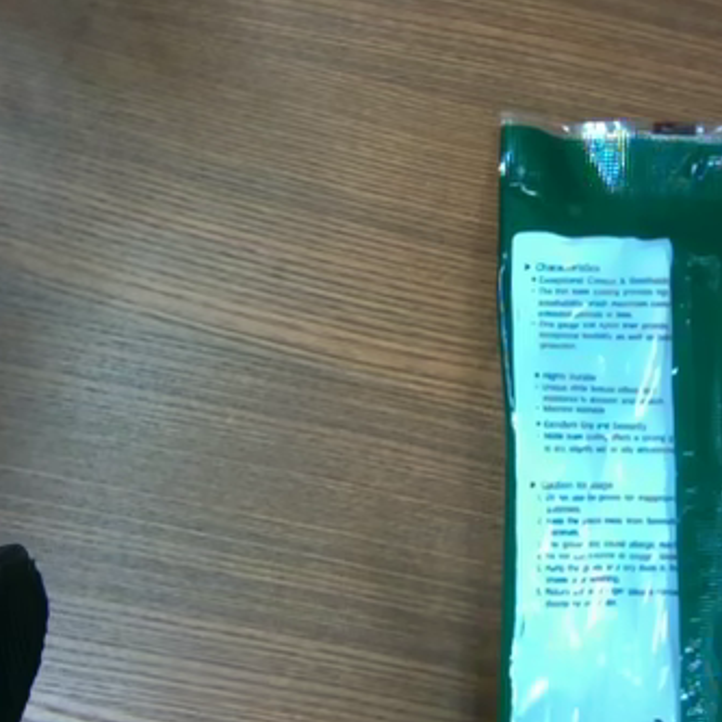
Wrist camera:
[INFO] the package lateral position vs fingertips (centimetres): 9 to the right
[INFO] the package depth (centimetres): 22
